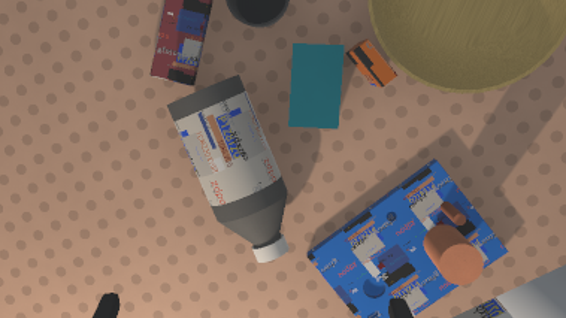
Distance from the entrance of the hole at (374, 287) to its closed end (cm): 0.6
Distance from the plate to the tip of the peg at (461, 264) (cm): 5.7
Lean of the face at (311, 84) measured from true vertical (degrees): 90
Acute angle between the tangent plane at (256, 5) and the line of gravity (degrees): 90
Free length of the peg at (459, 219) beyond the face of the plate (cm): 4.3
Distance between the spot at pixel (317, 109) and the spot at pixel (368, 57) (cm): 6.3
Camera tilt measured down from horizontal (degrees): 81
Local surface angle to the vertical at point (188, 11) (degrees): 90
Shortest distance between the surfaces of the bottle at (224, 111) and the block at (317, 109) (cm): 2.2
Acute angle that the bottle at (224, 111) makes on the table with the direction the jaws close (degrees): 67
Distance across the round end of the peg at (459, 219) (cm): 1.0
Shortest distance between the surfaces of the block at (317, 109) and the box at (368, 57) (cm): 0.4
